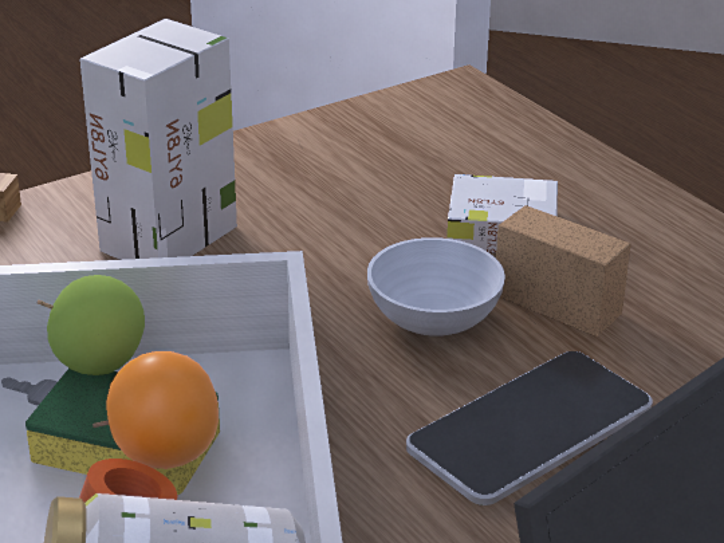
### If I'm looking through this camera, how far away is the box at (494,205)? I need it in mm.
1107 millimeters

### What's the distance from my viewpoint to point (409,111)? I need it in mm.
1306 millimeters

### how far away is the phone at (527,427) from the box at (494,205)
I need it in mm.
244 millimeters

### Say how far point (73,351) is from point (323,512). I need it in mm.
218 millimeters

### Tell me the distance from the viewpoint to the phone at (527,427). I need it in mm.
913 millimeters

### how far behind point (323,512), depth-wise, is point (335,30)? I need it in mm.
1500 millimeters

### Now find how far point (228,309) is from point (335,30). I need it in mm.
1341 millimeters

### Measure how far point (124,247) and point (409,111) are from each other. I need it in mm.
341 millimeters

